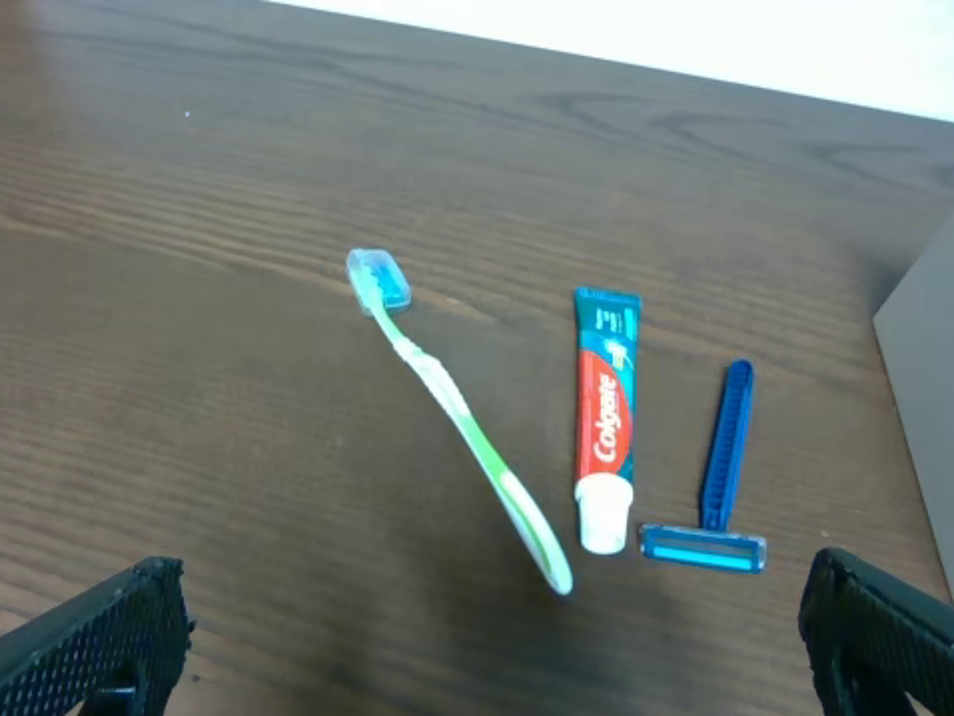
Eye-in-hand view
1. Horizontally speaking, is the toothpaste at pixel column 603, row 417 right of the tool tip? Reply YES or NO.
YES.
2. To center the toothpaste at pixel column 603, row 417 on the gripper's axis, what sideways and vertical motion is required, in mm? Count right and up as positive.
(50, -64)
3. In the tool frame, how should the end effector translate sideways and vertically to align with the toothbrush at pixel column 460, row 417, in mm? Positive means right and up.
(-9, -70)
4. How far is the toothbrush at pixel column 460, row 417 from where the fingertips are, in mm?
179
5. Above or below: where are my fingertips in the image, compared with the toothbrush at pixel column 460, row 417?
Below.
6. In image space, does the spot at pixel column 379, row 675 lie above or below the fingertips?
Below.
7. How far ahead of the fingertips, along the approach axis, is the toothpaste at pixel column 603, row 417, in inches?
6
